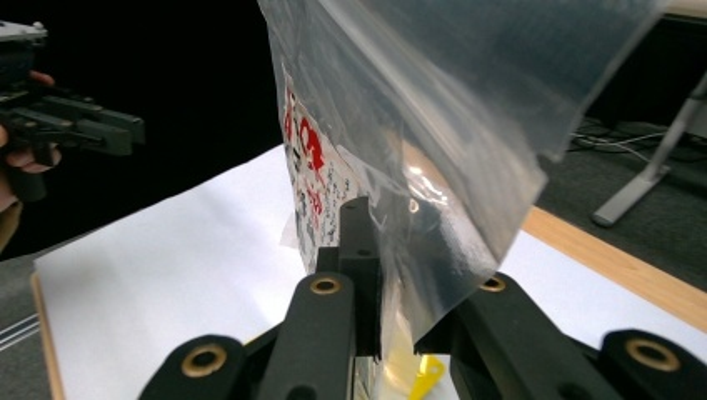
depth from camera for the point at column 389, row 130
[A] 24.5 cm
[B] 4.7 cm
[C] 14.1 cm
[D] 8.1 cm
D
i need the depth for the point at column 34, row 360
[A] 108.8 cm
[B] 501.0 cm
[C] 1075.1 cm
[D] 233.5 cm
A
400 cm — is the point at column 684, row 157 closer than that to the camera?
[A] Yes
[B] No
A
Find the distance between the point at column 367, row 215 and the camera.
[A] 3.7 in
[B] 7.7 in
A
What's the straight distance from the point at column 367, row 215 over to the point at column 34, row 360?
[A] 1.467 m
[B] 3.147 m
A
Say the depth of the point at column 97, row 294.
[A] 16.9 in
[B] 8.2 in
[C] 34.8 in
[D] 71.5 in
A
